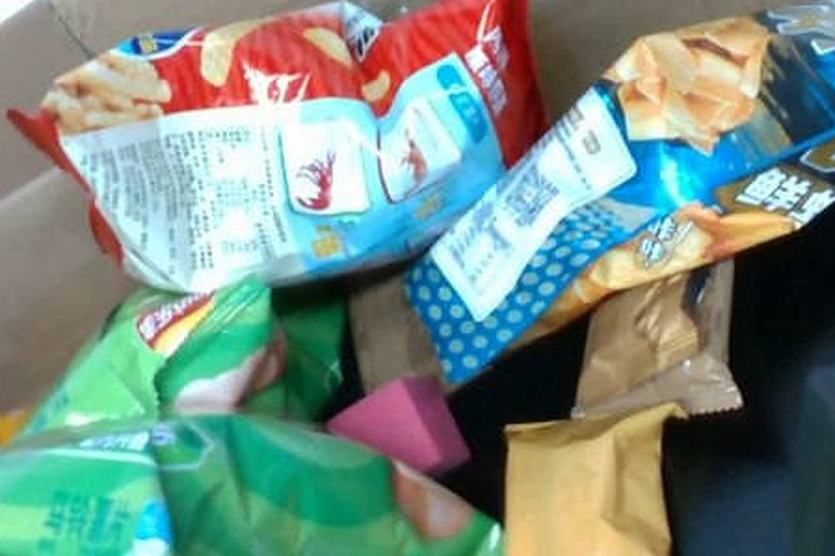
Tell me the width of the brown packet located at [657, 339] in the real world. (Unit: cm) 4.9 centimetres
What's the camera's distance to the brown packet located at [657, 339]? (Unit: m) 0.382 metres
